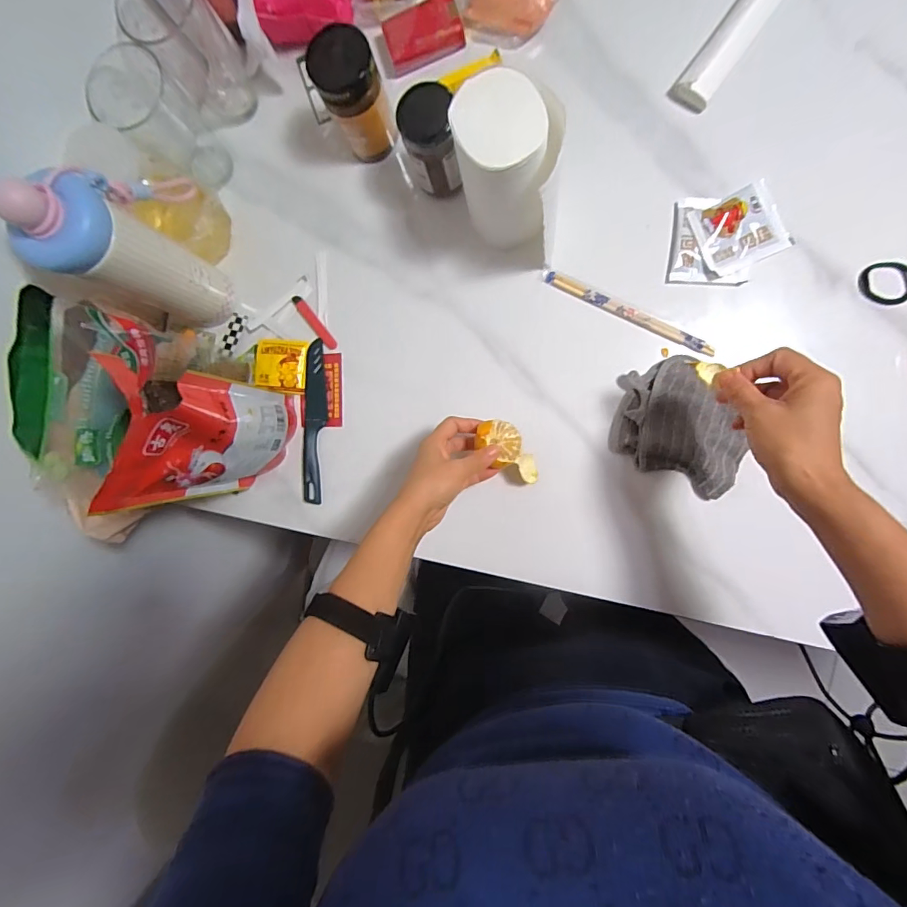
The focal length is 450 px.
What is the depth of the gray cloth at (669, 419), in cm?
48.4
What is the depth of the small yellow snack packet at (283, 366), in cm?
56.0
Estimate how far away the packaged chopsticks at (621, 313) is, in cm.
49.7
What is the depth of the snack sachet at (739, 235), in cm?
47.8
